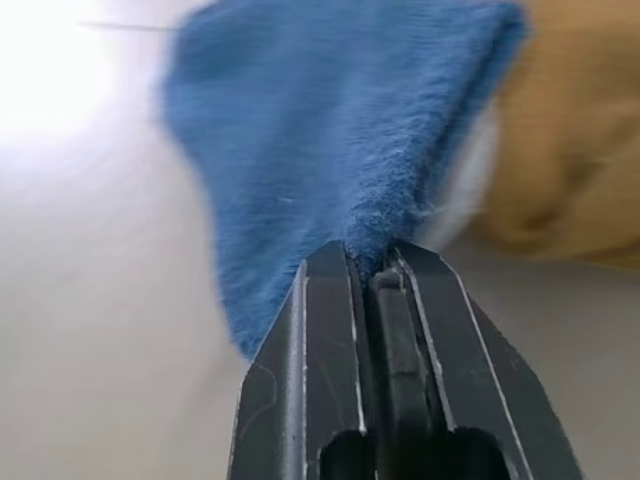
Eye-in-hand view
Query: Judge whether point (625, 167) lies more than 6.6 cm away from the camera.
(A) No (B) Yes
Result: (B)
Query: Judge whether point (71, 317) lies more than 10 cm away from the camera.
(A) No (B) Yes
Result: (B)
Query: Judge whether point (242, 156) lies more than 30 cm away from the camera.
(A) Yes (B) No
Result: (B)
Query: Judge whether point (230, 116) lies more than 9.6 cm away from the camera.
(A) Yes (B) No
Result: (A)
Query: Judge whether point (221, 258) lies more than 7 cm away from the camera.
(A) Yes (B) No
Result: (A)
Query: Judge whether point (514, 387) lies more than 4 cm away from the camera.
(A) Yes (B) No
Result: (A)
